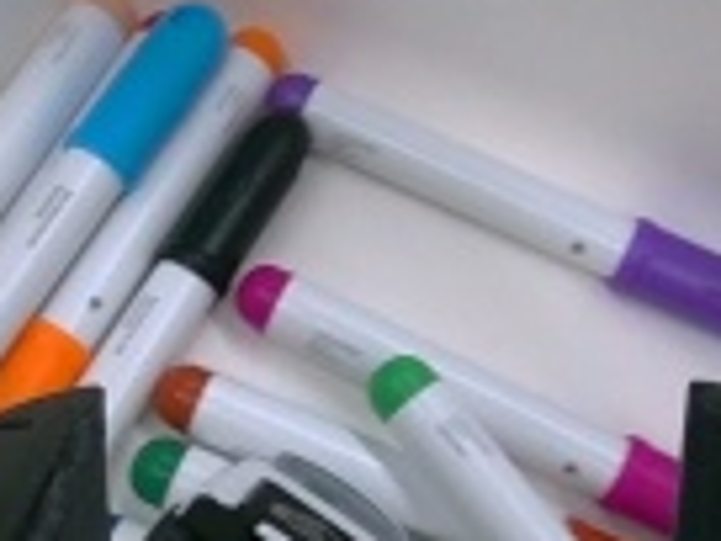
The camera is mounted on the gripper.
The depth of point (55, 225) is 0.238 m.
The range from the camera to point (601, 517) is 0.252 m.
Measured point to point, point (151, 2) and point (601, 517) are 0.157 m apart.
